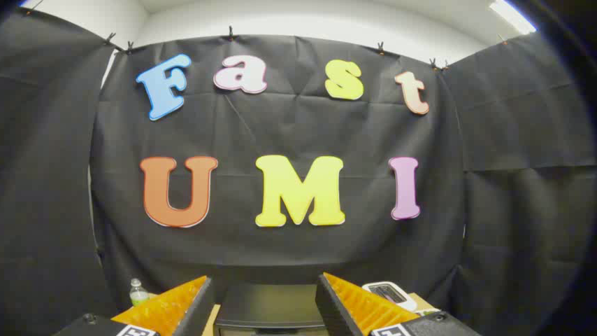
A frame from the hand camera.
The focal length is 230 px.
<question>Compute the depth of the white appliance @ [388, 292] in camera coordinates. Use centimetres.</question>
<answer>55.1</answer>
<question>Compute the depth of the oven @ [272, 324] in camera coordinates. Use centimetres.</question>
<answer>36.6</answer>
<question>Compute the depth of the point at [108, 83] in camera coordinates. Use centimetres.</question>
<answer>76.8</answer>
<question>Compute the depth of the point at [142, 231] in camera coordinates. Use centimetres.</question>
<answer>69.9</answer>
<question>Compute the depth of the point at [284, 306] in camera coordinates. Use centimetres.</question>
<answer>45.4</answer>
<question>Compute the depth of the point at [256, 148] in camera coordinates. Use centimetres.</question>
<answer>90.2</answer>
